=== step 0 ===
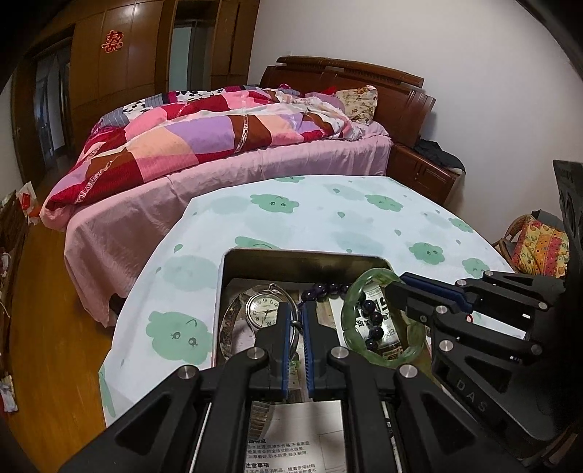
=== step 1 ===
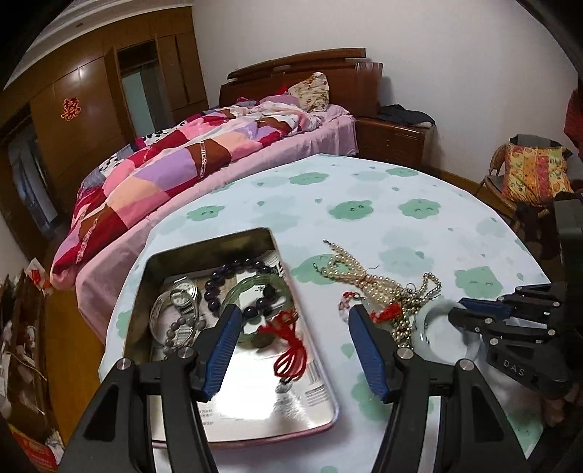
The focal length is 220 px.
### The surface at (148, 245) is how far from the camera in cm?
31.7 centimeters

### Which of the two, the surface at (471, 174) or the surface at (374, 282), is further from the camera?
the surface at (471, 174)

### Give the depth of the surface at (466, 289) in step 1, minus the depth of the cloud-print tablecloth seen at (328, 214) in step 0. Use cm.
-12.1 centimeters

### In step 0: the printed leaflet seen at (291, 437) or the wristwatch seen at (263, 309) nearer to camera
the printed leaflet

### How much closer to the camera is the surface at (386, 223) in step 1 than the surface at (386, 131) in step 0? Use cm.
118.2 centimeters

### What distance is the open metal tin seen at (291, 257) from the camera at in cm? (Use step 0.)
19.1 centimeters

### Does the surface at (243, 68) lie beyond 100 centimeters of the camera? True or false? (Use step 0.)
true

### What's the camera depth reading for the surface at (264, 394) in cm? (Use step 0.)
6.6 centimeters

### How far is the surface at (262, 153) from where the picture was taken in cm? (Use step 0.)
84.6 centimeters

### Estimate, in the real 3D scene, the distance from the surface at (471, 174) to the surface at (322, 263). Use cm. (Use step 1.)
187.7 centimeters

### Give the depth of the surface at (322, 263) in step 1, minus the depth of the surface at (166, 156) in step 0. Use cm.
-35.3 centimeters

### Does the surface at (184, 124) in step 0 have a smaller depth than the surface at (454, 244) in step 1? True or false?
false

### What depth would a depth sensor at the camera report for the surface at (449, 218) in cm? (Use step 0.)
36.6 centimeters

